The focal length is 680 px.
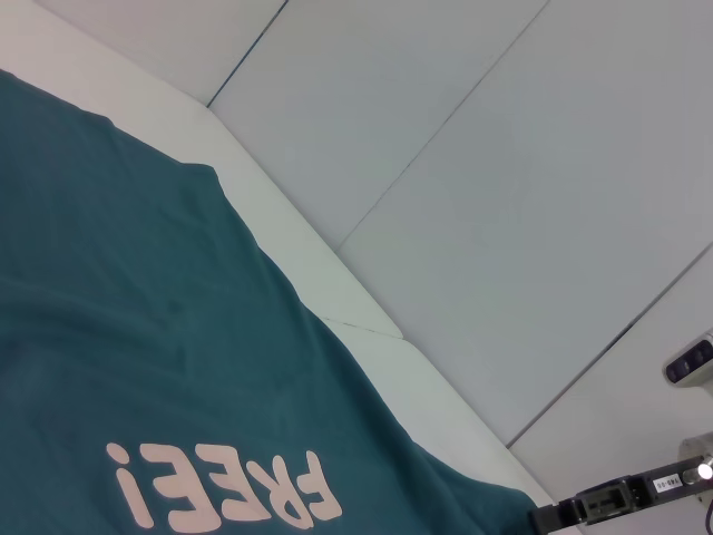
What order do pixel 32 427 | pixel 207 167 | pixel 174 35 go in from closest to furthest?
pixel 32 427 → pixel 207 167 → pixel 174 35

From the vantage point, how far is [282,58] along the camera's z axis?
1.116 meters

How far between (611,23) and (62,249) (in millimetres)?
718

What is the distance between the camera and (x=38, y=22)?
2.742 ft

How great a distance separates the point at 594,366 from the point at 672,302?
112 mm

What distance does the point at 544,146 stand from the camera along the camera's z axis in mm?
881

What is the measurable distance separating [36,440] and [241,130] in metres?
0.903

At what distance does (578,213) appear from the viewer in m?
0.843

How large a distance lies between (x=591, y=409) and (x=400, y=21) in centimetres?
61.2

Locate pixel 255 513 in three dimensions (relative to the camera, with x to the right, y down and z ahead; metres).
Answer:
(-0.051, 0.132, 0.373)

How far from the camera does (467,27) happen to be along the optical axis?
0.960 m

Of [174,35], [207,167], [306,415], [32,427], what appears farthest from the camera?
[174,35]

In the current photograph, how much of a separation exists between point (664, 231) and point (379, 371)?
1.223ft

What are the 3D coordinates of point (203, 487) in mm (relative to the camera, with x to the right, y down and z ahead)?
(-77, 113, 358)

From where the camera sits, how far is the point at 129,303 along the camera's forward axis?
452mm

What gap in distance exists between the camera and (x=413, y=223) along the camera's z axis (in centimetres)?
96.3

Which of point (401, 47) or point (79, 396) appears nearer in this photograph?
point (79, 396)

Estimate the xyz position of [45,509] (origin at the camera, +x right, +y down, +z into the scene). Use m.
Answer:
(-0.122, 0.095, 0.274)

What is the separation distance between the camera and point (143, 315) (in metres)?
0.450

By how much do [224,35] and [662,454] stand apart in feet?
2.851

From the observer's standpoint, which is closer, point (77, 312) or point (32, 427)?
point (32, 427)

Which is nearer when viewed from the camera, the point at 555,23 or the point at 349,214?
the point at 555,23

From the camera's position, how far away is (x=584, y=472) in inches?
30.94
